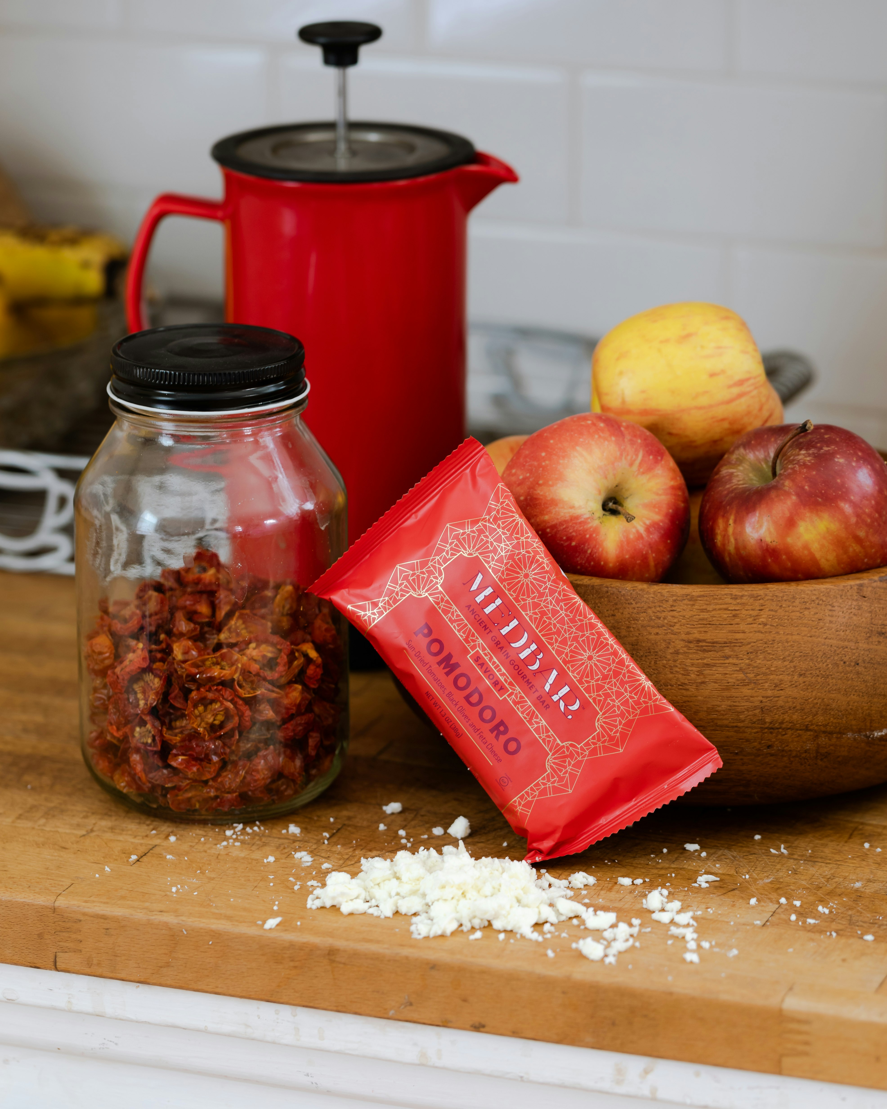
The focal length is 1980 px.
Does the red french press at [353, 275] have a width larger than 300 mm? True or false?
false
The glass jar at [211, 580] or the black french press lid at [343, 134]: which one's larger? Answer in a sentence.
The glass jar wins.
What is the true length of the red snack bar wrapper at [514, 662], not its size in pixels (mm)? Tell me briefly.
135 mm.
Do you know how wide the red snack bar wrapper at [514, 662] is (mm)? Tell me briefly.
Close to 66 mm.
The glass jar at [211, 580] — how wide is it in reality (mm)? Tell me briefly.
About 93 mm, judging by the image.
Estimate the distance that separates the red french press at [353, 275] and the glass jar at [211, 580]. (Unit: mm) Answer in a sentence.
I'd say 157 mm.
